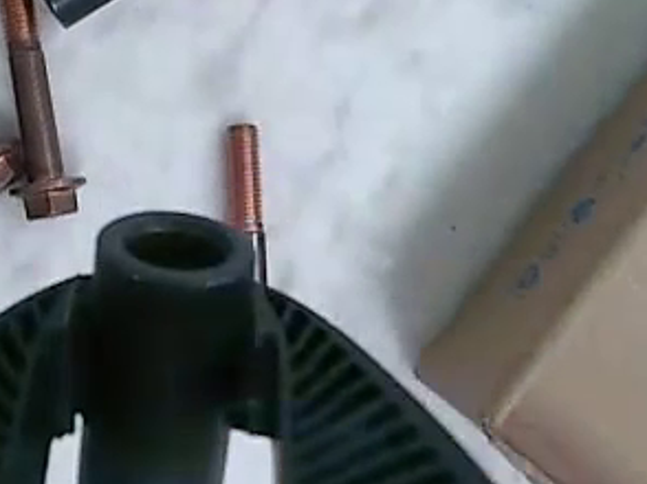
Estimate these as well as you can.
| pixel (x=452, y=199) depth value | 0.288 m |
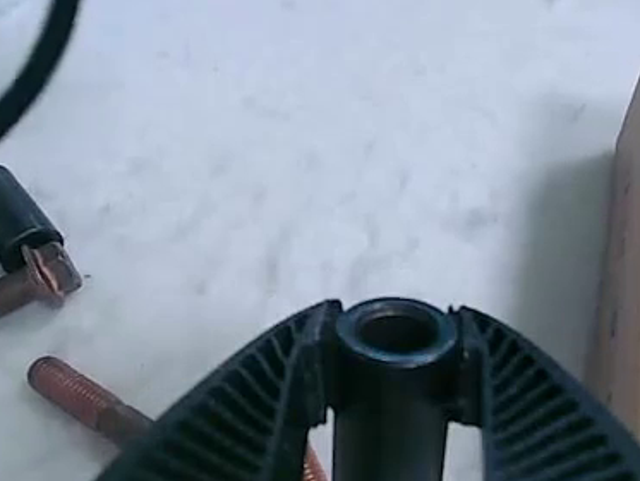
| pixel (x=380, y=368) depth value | 0.116 m |
